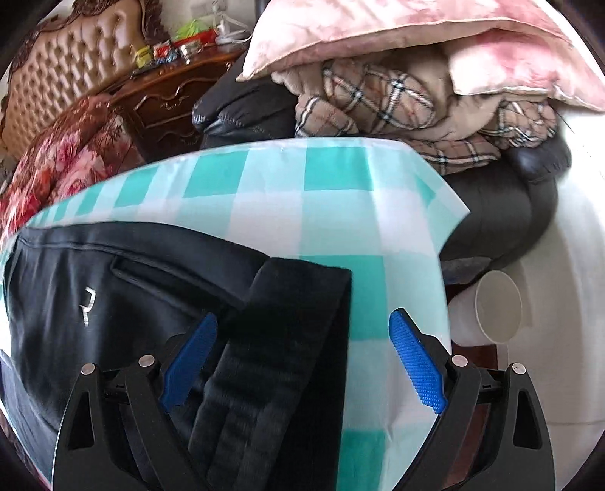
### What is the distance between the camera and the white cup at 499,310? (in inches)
Approximately 22 inches

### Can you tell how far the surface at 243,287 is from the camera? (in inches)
Approximately 5 inches

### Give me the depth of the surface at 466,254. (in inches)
Approximately 18 inches

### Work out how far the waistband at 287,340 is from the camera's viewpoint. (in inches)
Approximately 4 inches

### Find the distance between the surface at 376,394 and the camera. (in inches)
Approximately 4 inches

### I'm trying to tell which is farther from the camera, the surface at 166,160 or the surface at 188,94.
The surface at 188,94

